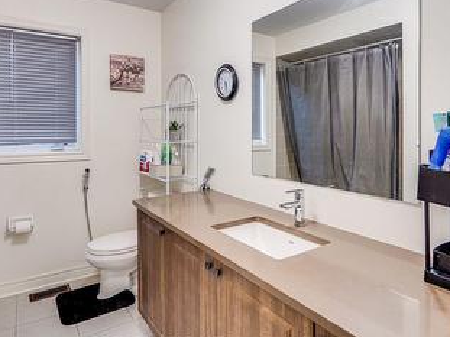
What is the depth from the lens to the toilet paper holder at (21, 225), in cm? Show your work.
Edges: (6, 225), (34, 225)
Real size across the view ≈ 21.5 cm
Size in pixels = 34 − 6 = 28 px
Focal length ≈ 320 px
Depth = focal length × real size ÷ size in pixels = 320 × 21.5 ÷ 28 = 245.7 cm
